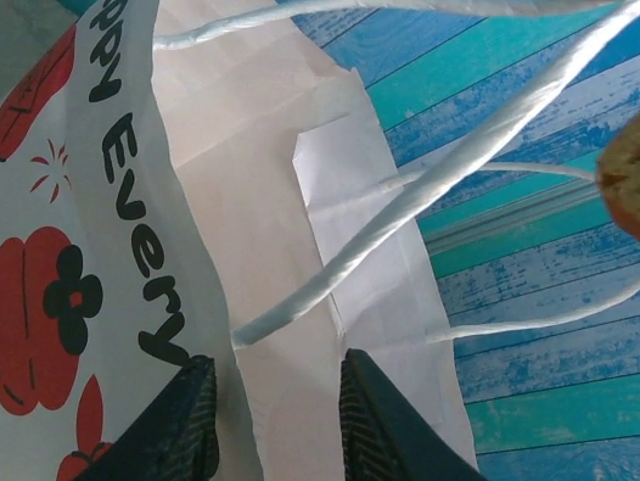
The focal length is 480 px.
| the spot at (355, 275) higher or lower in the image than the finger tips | higher |
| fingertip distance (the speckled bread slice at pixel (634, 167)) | 92 millimeters |
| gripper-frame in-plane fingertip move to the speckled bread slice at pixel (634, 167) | 80 millimeters to the right, 34 millimeters up |
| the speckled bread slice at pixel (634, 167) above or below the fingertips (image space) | above |
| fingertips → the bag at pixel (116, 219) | 57 millimeters |
